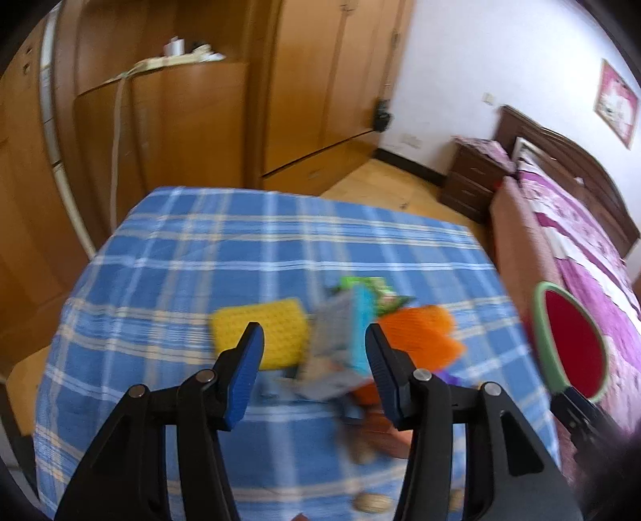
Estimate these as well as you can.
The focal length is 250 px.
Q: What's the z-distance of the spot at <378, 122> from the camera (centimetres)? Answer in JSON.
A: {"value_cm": 152}
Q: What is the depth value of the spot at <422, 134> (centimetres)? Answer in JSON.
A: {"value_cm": 175}
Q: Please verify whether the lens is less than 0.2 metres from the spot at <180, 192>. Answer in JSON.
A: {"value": false}
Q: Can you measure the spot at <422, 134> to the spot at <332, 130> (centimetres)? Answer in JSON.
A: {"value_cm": 115}
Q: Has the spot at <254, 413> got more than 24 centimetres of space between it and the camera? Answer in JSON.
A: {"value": false}
